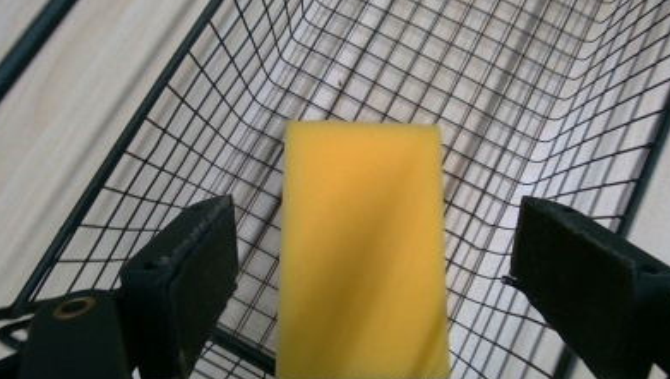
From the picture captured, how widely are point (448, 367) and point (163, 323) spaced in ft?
0.39

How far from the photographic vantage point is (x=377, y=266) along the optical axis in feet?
0.49

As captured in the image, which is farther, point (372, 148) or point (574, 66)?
point (574, 66)

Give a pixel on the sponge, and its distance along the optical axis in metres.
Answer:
(364, 247), 0.149 metres

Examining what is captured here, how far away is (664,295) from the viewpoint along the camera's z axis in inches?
2.39

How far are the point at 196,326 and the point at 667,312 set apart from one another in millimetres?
85

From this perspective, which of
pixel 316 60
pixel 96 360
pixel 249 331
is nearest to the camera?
pixel 96 360

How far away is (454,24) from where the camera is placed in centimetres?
20.4

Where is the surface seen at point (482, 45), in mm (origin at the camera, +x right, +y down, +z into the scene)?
(81, -79, 202)

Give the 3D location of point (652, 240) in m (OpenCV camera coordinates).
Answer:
(0.165, 0.027, 0.188)

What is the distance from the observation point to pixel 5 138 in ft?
0.62

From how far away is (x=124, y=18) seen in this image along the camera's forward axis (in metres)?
0.20

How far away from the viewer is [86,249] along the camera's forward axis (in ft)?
0.60

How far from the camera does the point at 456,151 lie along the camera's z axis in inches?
7.58

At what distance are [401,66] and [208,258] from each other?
0.16 m

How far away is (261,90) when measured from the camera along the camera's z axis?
0.20 metres

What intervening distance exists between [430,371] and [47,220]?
0.19 m

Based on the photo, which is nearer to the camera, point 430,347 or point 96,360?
point 96,360
